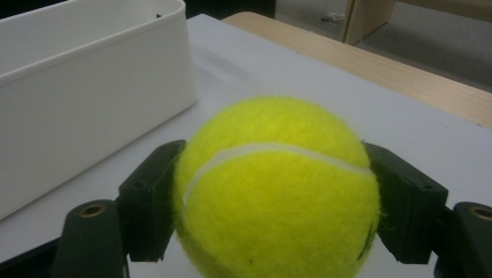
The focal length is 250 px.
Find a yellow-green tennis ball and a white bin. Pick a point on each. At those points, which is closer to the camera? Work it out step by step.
Yellow-green tennis ball: at (275, 199), depth ≈ 4.9 cm
White bin: at (98, 80), depth ≈ 17.3 cm
Depths: 4.9 < 17.3
Closer: yellow-green tennis ball
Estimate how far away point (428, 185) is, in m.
0.066
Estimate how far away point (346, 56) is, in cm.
35.8
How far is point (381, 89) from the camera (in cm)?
26.6
